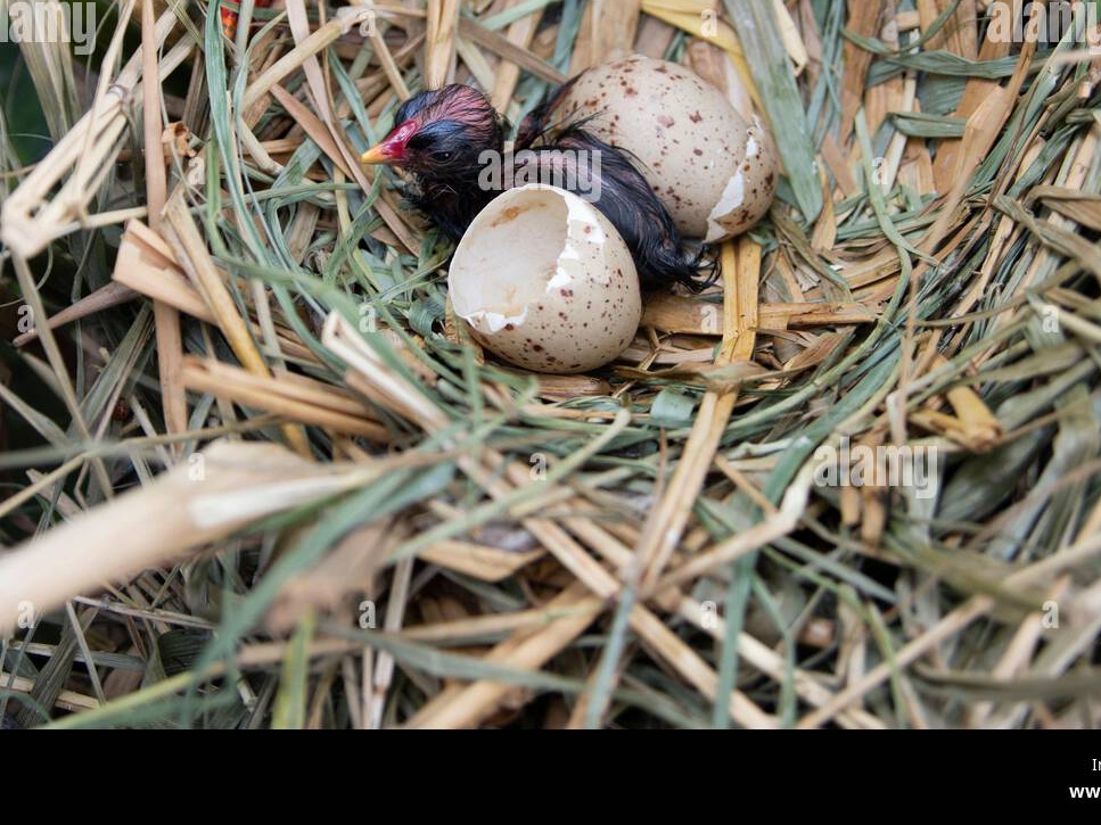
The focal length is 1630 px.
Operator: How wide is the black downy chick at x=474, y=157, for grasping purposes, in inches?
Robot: 1.3 inches
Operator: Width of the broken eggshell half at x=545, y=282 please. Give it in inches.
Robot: 1.2 inches
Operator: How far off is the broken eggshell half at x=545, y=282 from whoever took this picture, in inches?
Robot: 10.6 inches
